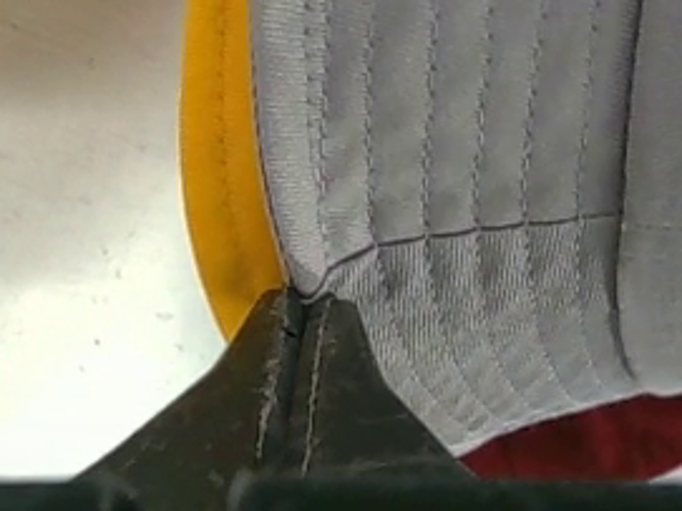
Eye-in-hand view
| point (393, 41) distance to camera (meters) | 0.144 |
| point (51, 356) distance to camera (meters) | 0.306 |
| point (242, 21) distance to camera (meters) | 0.134 |
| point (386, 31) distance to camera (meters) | 0.143 |
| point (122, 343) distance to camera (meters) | 0.340 |
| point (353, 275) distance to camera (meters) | 0.154 |
